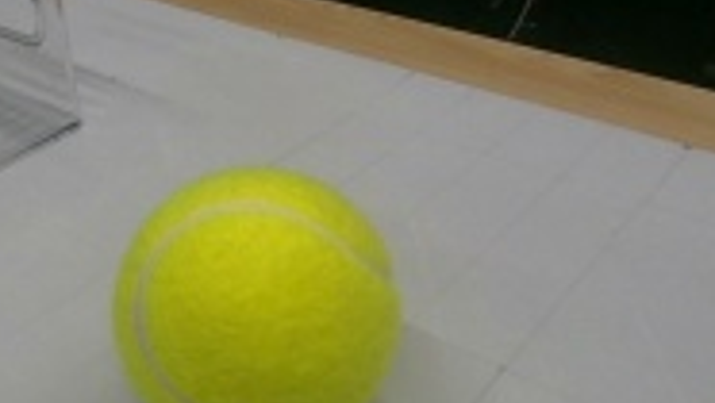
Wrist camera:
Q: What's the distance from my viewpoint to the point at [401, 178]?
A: Approximately 30.6 centimetres
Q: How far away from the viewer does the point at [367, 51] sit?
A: Approximately 44.0 centimetres
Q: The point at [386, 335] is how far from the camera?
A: Approximately 18.0 centimetres
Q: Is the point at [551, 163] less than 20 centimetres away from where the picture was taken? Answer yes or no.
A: No
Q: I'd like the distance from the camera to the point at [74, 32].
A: Approximately 42.6 centimetres
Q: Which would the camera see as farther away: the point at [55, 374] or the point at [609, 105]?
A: The point at [609, 105]
